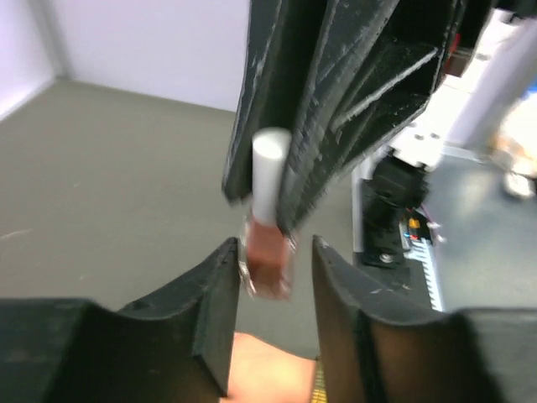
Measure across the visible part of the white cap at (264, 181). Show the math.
Physical size ≈ 3.1 cm
Opposite edges: (257, 220), (274, 128)
Size in pixels = √((274 - 257)² + (220 - 128)²) = 94 px
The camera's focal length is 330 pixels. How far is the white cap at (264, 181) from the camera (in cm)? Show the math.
Depth = focal length · physical size / size in pixels = 330 · 3.1 / 94 = 10.9 cm
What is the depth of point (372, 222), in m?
0.555
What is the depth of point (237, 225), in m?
0.536
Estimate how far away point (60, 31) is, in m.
0.738
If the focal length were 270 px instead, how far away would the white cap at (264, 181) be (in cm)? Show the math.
Depth = focal length · physical size / size in pixels = 270 · 3.1 / 94 = 8.9 cm
